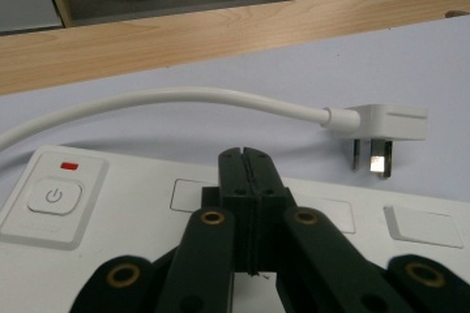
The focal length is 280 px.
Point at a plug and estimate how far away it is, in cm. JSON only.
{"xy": [391, 123], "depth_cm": 13.5}
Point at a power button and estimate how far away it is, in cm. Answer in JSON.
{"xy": [54, 198], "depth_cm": 10.7}
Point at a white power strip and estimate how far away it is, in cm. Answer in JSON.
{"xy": [98, 206], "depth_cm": 10.9}
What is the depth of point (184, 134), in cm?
16.5
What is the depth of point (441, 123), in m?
0.19
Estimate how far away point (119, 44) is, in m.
0.24
